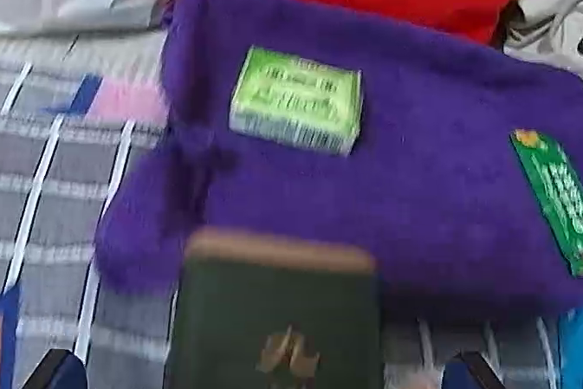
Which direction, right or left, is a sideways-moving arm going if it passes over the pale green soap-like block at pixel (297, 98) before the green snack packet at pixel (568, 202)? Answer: right
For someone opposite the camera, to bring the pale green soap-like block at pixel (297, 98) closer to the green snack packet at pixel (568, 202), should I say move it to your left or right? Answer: left
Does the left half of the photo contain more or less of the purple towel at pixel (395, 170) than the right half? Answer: less
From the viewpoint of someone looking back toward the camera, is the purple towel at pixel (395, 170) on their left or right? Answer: left
